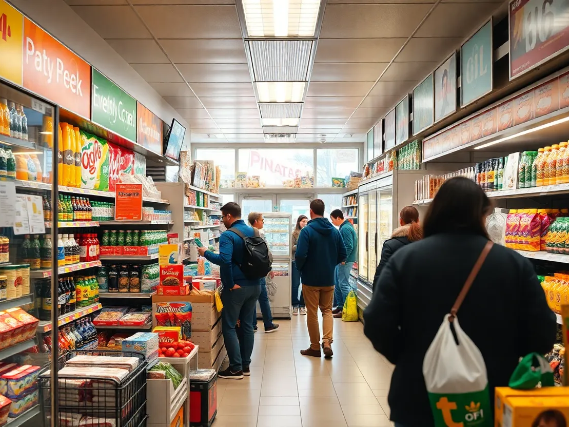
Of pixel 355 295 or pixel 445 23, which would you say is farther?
pixel 355 295

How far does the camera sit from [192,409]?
3.83 m

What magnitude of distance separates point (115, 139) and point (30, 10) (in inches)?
75.2

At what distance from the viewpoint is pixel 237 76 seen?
21.1 feet

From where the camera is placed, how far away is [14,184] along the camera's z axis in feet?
6.97

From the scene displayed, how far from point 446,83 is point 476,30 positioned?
33.6 inches

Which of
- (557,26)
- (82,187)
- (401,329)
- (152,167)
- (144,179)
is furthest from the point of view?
(152,167)

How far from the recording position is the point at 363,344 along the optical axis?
6.59 meters

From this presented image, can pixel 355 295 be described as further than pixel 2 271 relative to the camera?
Yes

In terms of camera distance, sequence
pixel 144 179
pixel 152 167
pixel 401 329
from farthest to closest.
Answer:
pixel 152 167
pixel 144 179
pixel 401 329

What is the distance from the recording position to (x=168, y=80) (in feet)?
21.7

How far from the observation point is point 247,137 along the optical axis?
38.9ft

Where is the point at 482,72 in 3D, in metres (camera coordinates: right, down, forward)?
(1.82, -1.30, 4.46)

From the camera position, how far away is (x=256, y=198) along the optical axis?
12939mm

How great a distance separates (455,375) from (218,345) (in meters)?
3.83

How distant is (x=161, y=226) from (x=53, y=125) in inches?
160

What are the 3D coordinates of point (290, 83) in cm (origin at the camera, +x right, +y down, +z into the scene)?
(8, -171, 633)

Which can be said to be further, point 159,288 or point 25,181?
point 159,288

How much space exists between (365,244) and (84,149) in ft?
18.1

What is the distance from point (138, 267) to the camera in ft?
16.6

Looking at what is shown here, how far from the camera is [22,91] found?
204cm

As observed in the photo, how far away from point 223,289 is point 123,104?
2364mm

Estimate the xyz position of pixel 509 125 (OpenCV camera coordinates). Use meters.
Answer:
(1.89, -0.74, 4.06)
